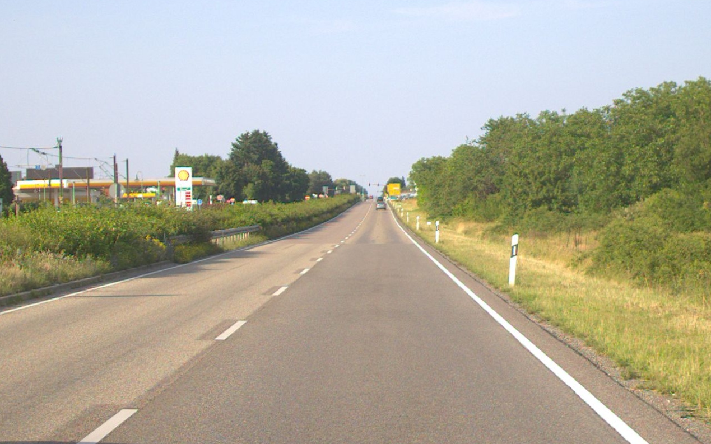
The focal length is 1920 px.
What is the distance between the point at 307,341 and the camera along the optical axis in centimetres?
2264

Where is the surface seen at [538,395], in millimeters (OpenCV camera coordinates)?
(1532, 1441, 16047)

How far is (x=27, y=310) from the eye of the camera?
28408 mm

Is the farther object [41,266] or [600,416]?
[41,266]

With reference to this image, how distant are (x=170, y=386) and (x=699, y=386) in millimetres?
4603

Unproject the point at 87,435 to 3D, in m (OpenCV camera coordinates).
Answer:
(-1.82, 1.44, 13.06)

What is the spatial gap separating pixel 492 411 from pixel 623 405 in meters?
1.27

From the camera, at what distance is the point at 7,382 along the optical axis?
671 inches

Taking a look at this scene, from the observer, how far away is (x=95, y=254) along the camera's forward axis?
41.7 meters

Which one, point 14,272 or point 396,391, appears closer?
point 396,391

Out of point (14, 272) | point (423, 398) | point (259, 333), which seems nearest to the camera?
point (423, 398)

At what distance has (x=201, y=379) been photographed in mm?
17457

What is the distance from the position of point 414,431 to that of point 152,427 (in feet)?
6.11

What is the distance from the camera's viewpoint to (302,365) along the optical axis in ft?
62.6

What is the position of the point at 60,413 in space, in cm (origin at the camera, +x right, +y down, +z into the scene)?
(-220, 142, 1435)

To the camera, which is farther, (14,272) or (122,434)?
(14,272)

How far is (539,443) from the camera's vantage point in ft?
41.7

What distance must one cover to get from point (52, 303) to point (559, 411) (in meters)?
16.9

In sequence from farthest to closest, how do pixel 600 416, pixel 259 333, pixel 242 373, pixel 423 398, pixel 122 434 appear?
pixel 259 333, pixel 242 373, pixel 423 398, pixel 600 416, pixel 122 434

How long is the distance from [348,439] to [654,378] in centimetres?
590

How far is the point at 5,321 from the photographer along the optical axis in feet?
84.7

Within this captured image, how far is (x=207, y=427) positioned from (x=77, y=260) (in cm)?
2567

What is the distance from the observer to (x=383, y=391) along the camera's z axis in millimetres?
16368
